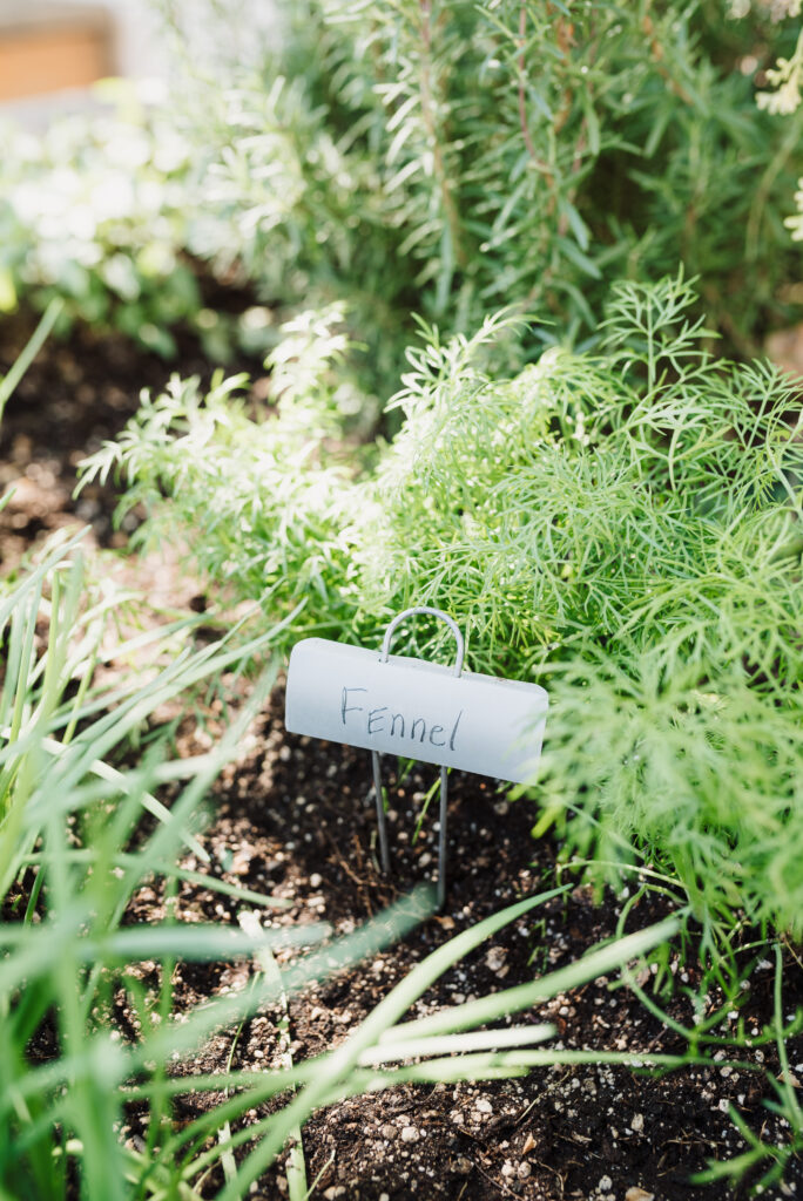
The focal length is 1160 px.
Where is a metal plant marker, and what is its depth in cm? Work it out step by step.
Position in the image: (415, 713)
Opposite edges: (288, 676), (540, 752)
Size in pixels = √((540 - 288)² + (752 - 676)²) = 263 px
True size ≈ 8.7 cm
Distance = focal length × true size / size in pixels = 1160 × 8.7 / 263 = 38.4 cm
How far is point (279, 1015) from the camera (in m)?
0.42
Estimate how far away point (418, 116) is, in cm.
48.4
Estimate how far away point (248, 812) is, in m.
0.50
